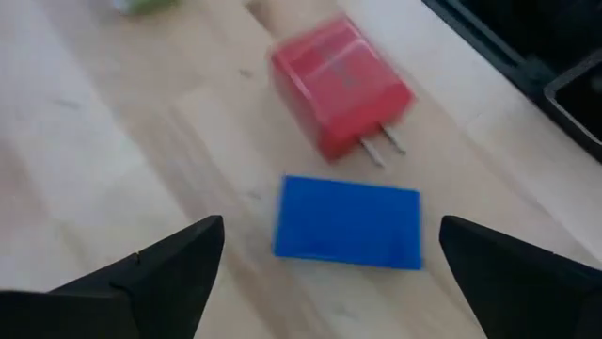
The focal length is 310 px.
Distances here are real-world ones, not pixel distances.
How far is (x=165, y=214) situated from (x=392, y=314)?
107mm

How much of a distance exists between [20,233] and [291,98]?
0.421 feet

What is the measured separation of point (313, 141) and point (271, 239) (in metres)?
0.048

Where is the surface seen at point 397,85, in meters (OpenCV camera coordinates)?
(0.039, -0.036, 0.126)

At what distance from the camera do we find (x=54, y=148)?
13.7 centimetres

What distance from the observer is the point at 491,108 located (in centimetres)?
15.8

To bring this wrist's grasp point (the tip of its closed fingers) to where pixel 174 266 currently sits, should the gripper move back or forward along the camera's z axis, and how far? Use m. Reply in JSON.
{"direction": "back", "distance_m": 0.035}

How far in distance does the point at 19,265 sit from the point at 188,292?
0.309 feet

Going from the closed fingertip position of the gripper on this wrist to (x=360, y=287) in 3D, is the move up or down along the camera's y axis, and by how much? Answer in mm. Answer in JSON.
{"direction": "down", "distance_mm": 30}

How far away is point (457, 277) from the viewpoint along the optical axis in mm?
97

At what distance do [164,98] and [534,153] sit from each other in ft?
0.615

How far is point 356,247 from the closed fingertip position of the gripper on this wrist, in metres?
0.016

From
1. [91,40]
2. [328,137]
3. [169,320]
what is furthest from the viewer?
[91,40]

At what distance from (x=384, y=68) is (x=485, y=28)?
8.8 centimetres

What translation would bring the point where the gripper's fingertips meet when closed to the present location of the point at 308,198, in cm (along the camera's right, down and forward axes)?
(-0.8, -0.9, 1.3)

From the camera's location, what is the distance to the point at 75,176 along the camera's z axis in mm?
134

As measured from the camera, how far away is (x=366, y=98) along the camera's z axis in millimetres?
125

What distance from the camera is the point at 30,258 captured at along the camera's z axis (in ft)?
0.406

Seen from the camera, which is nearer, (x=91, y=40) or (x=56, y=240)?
(x=56, y=240)

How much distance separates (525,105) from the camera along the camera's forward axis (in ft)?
0.526

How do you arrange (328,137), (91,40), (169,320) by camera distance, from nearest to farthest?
(169,320) < (328,137) < (91,40)

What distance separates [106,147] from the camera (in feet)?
0.455

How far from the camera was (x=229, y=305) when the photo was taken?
124mm

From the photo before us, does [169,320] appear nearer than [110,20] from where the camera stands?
Yes

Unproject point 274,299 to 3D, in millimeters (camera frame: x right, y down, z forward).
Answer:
(-12, 53, 126)

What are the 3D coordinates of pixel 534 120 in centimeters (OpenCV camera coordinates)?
(12.2, -2.8, 15.8)

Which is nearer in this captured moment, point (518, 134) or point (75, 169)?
point (75, 169)
